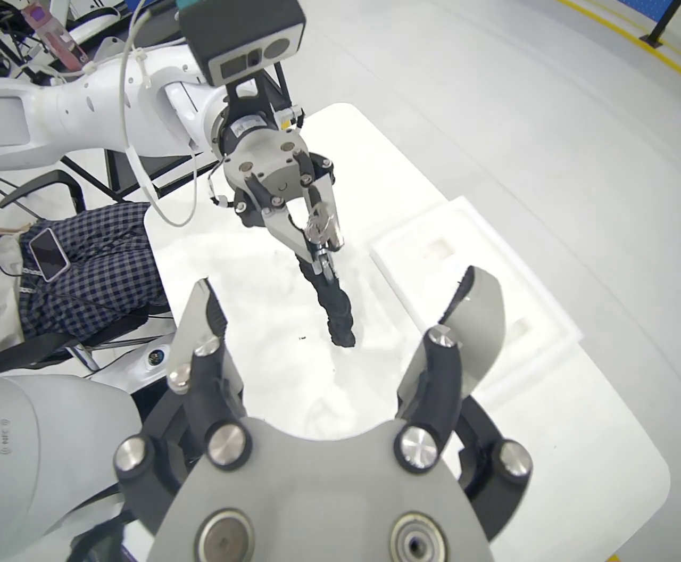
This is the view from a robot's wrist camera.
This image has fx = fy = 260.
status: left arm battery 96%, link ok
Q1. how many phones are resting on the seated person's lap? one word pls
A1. One

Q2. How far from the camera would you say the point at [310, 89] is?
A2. 1.66 metres from the camera.

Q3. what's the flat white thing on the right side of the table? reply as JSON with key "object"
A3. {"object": "white foam tray"}

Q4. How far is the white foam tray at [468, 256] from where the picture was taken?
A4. Roughly 0.44 metres from the viewpoint.

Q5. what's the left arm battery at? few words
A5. 96% battery

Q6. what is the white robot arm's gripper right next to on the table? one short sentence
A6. The gripper is right at the end of a dark, lumpy, elongated object.

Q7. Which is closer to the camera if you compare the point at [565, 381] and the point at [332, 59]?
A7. The point at [565, 381] is in front.

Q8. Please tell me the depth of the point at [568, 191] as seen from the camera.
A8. 1.15 metres, roughly.

